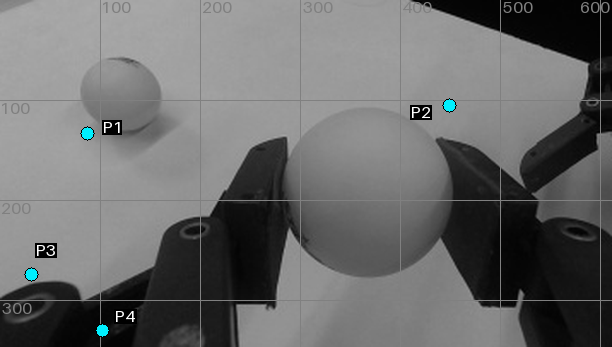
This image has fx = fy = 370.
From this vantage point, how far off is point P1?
~21.8 cm.

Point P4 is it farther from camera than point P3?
No.

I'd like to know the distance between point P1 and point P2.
~23.5 cm.

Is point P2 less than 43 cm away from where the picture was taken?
Yes.

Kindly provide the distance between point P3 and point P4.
~13.2 cm.

